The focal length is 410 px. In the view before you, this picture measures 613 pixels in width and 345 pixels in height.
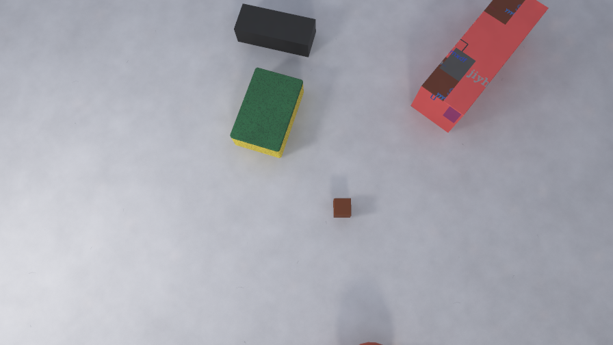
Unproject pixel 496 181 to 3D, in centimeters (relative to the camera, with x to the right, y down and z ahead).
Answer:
(27.1, 1.2, 58.5)

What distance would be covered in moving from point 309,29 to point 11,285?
0.557 meters

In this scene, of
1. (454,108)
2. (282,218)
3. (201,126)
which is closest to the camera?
(454,108)

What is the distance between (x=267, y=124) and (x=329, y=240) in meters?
0.185

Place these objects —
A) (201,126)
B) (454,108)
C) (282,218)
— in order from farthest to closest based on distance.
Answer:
(201,126)
(282,218)
(454,108)

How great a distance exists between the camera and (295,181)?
0.593 metres

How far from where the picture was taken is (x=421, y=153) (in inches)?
23.55

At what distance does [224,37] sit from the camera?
0.655 metres

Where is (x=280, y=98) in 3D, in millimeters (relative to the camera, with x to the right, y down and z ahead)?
(-38, -105, 585)

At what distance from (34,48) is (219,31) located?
0.984 feet

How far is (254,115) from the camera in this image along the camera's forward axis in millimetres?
580

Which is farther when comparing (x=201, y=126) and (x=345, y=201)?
(x=201, y=126)

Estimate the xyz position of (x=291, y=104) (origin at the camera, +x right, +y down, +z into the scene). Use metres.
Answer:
(-0.021, -0.097, 0.582)

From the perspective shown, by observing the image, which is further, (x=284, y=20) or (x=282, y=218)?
(x=284, y=20)

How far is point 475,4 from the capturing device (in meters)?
0.658

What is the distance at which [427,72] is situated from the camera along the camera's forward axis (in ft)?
2.068

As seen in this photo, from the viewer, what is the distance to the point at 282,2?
0.668 meters

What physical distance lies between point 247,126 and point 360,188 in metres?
0.183

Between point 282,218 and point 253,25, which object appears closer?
point 282,218

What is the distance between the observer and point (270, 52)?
0.646m

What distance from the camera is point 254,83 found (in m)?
0.592

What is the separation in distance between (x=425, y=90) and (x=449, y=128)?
7.4 cm

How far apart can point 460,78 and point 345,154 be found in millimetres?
187
